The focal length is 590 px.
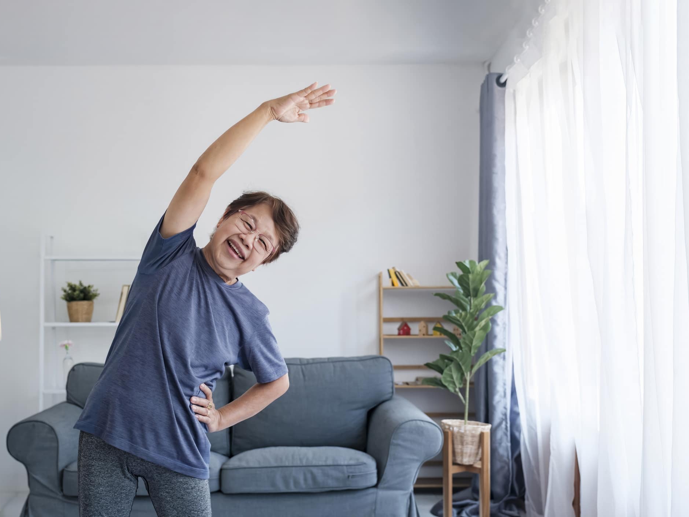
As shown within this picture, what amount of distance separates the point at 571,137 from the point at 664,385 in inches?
44.3

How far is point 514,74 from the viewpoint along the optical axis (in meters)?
3.18

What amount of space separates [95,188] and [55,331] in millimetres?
981

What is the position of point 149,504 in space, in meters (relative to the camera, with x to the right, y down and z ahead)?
(-0.87, 1.10, 2.67)

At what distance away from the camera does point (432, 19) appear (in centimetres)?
336

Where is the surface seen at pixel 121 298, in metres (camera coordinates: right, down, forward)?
(-1.39, 0.25, 3.72)

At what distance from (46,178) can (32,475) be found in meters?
2.08

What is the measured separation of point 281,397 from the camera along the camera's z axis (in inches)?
124

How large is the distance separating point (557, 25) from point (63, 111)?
321 cm

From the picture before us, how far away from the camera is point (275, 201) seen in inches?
54.7

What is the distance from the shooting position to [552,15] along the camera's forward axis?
2558mm

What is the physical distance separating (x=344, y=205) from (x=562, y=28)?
188 centimetres

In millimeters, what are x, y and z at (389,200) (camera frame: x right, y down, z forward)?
(311, -399, 4044)

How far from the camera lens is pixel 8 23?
342cm

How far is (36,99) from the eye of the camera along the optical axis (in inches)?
159

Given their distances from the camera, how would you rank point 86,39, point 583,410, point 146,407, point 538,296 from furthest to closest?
1. point 86,39
2. point 538,296
3. point 583,410
4. point 146,407

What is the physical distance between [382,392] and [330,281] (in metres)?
1.02

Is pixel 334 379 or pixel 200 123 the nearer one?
pixel 334 379

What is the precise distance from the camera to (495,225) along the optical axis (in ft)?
11.4

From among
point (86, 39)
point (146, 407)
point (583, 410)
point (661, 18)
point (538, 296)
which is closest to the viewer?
point (146, 407)

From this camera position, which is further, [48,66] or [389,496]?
[48,66]

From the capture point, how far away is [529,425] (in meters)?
3.06

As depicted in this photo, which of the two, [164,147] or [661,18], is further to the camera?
[164,147]
